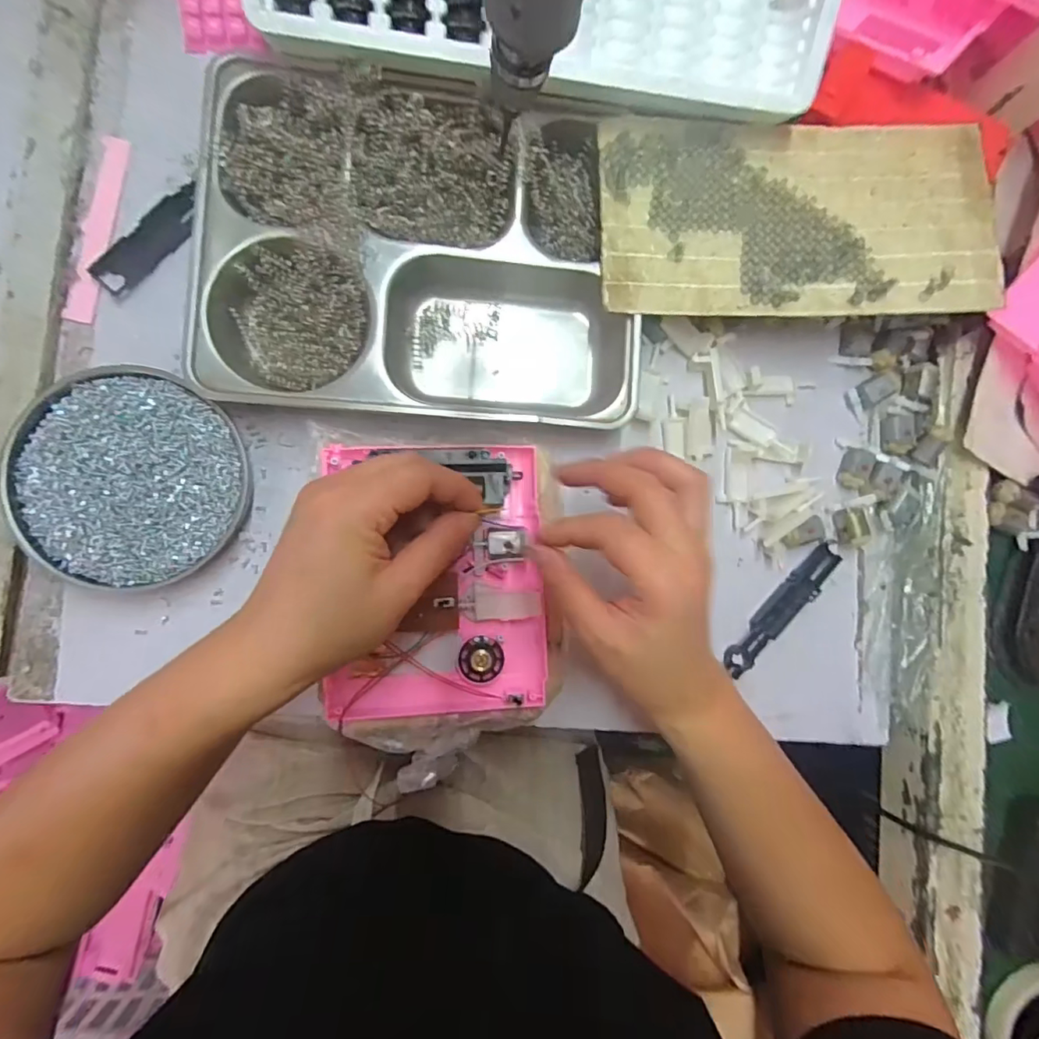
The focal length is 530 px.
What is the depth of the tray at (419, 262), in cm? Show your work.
Opposite edges: (185, 319), (642, 319)
Actual span ~ 30.1 cm
Apparent span = 642 - 185 = 457 px
Depth = focal length * actual span / apparent span = 530 * 30.1 / 457 = 34.9 cm
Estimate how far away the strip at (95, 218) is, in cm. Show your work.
Opposite edges: (118, 138), (76, 323)
Actual span ~ 12.3 cm
Apparent span = sqrt((118 - 76)**2 + (323 - 138)**2) = 190 px
Depth = focal length * actual span / apparent span = 530 * 12.3 / 190 = 34.3 cm
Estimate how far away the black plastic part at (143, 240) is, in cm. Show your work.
Opposite edges: (93, 279), (195, 184)
Actual span ~ 9.2 cm
Apparent span = sqrt((195 - 93)**2 + (279 - 184)**2) = 139 px
Depth = focal length * actual span / apparent span = 530 * 9.2 / 139 = 35.1 cm
